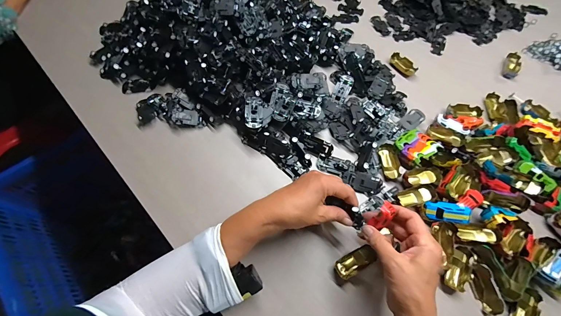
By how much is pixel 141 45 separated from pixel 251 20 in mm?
224

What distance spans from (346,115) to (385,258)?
278 mm

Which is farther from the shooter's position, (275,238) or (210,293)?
(275,238)

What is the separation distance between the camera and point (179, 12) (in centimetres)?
47.1

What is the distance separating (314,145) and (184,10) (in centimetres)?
35.1

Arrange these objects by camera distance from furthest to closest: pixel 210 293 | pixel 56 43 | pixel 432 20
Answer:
pixel 56 43 → pixel 432 20 → pixel 210 293

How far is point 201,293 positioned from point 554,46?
0.887 metres

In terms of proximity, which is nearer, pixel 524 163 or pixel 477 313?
pixel 477 313

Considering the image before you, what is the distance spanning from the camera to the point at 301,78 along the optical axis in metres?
0.514

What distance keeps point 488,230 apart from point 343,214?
258mm

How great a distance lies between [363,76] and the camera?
0.526 meters

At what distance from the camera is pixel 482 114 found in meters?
0.519

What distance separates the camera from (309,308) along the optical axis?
372mm

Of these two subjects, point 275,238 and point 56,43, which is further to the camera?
point 56,43

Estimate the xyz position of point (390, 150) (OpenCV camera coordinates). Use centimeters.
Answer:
(20.2, -1.4, 47.2)

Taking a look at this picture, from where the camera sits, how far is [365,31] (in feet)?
2.042

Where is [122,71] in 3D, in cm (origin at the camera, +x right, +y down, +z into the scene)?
(-33.2, -18.1, 53.7)

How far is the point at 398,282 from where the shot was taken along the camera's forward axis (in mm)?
285

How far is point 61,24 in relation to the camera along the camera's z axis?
0.731 meters

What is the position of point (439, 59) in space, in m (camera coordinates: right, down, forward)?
(0.369, -0.229, 0.594)

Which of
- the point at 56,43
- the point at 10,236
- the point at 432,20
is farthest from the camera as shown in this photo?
the point at 10,236

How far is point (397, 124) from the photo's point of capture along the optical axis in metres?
0.489

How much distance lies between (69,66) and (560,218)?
1.187 meters
